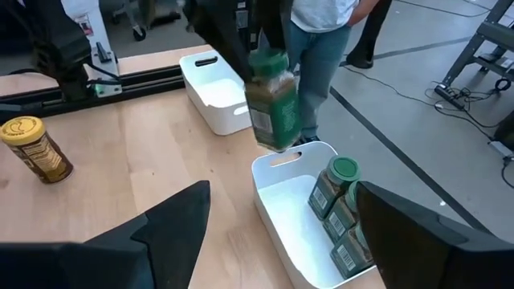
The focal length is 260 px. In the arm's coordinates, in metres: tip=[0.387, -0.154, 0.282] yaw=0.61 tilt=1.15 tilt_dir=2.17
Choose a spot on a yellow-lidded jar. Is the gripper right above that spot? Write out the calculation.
Yellow-lidded jar: pixel (24, 135)
Spot straight below the gripper: below the picture
Offset right in the picture ≈ -0.328 m
Offset up in the picture ≈ 0.195 m
Picture right, in the arm's axes = (cos(yaw), sin(yaw)) = (cos(0.61), sin(0.61)) = (0.820, 0.573)
Picture up, in the arm's axes = (-sin(yaw), cos(yaw)) = (-0.573, 0.820)
Move = offset right × picture right + offset up × picture up = -0.328 × (0.820, 0.573) + 0.195 × (-0.573, 0.820) = (-0.381, -0.028) m
New position = tip + move = (0.387, -0.154) + (-0.381, -0.028) = (0.006, -0.182) m
Length of the move = √((-0.381)² + (-0.028)²) = 0.382 m
Lined up (within 0.02 m)? 0.382 ≥ 0.02, so no
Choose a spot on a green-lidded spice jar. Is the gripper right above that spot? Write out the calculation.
Green-lidded spice jar: pixel (340, 175)
Spot straight below the gripper: below the picture
Offset right in the picture ≈ 0.101 m
Offset up in the picture ≈ 0.150 m
Picture right, in the arm's axes = (cos(yaw), sin(yaw)) = (cos(0.61), sin(0.61)) = (0.820, 0.573)
Picture up, in the arm's axes = (-sin(yaw), cos(yaw)) = (-0.573, 0.820)
Move = offset right × picture right + offset up × picture up = 0.101 × (0.820, 0.573) + 0.150 × (-0.573, 0.820) = (-0.003, 0.181) m
New position = tip + move = (0.387, -0.154) + (-0.003, 0.181) = (0.384, 0.027) m
Length of the move = √((-0.003)² + 0.181²) = 0.181 m
Lined up (within 0.02 m)? 0.181 ≥ 0.02, so no
